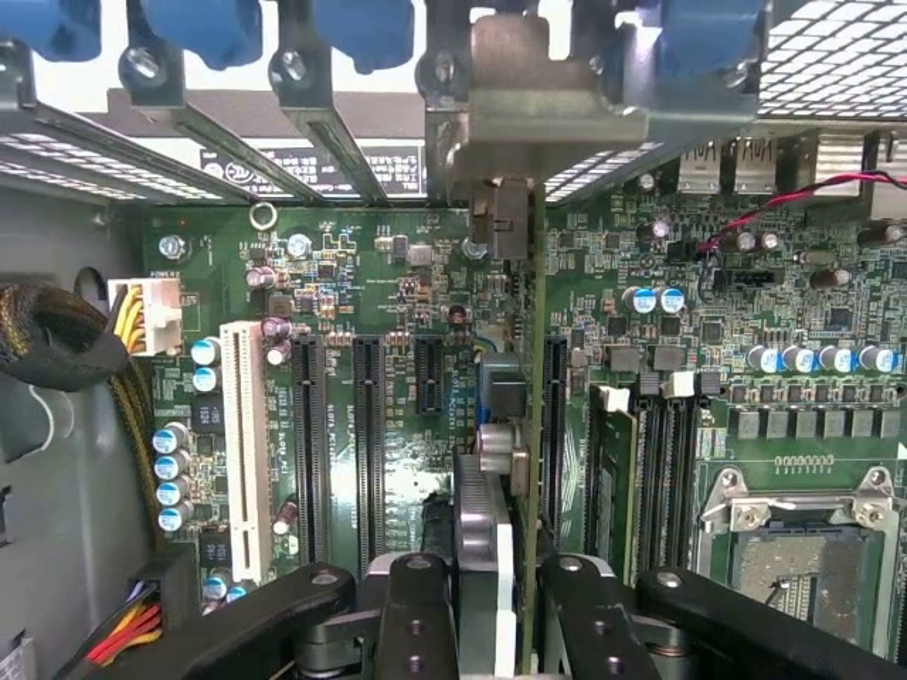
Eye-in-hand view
Operator: If one arm comes in from the left edge of the photo and another from the right, which arm is nearer to the motherboard at 700,397, left or right?
Robot: Right
Operator: Would you need to add to the motherboard at 700,397's x-coordinate to reach the centre's x?
Robot: No
